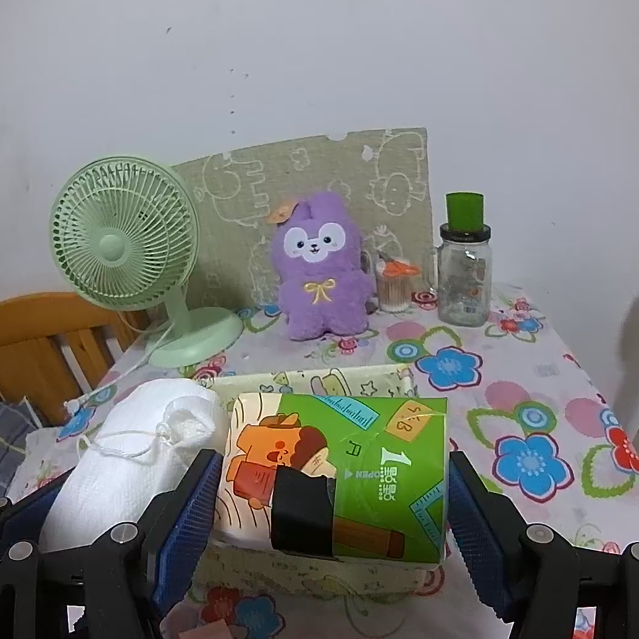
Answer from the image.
1. Suppose both were swapped for identical balls at the same spots. Which ball would appear larger, the purple plush rabbit or the green cartoon tissue pack?
The green cartoon tissue pack
2. Suppose the green desk fan gets bumped leftward in the photo. Does that move it toward the centre?
No
3. If this photo were flipped vertically, top to bottom, would the purple plush rabbit be on the left or right side of the green desk fan?
Right
4. Towing the purple plush rabbit and the green cartoon tissue pack away from the lens together, is the green cartoon tissue pack the trailing one?
Yes
5. In the sentence 'the green cartoon tissue pack is ___ than the purple plush rabbit', which word makes the sentence false, smaller or bigger?
Bigger
6. If the robot must push one through a tight opening, which is the safer choice, the purple plush rabbit or the green cartoon tissue pack?
The green cartoon tissue pack
